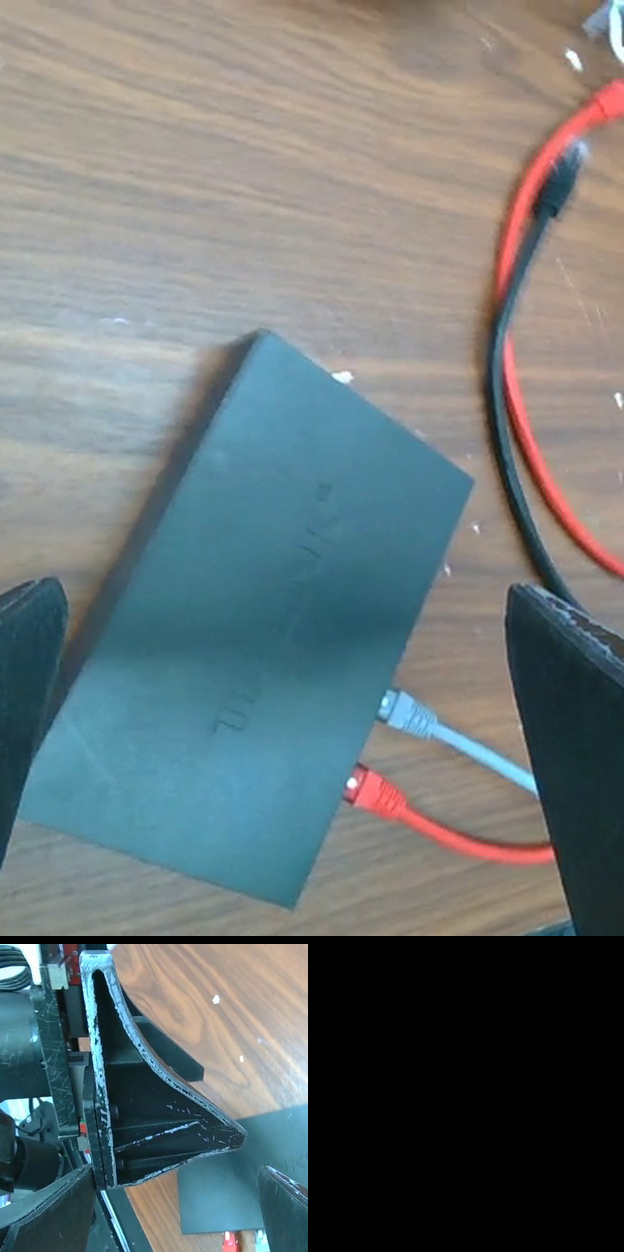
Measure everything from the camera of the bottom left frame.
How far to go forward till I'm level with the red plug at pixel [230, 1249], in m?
0.013
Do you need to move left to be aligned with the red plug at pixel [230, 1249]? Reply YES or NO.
NO
